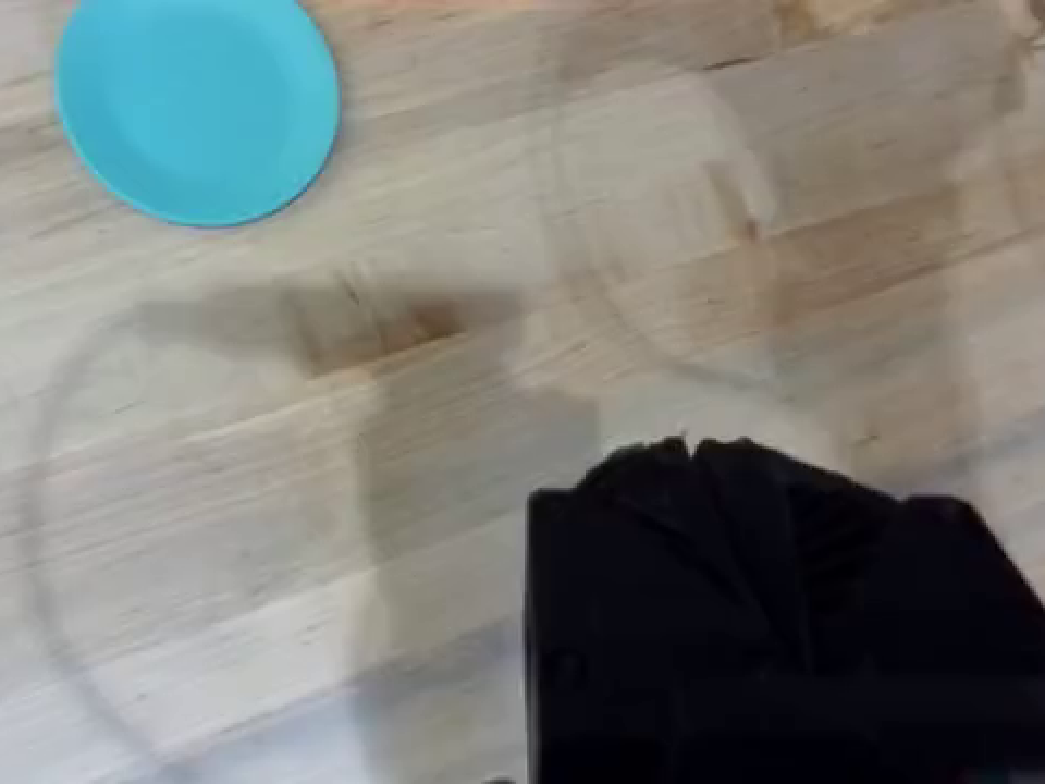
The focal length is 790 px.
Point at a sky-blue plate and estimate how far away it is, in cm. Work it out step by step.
Location: (199, 105)
Edge pixels: (59, 113), (338, 113)
Span in pixels = 338 - 59 = 279 px
Physical span ~ 11.3 cm
Depth = focal length * physical span / span in pixels = 790 * 11.3 / 279 = 32.0 cm
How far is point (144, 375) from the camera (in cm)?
34.5
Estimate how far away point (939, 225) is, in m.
0.436
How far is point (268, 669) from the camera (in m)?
0.359
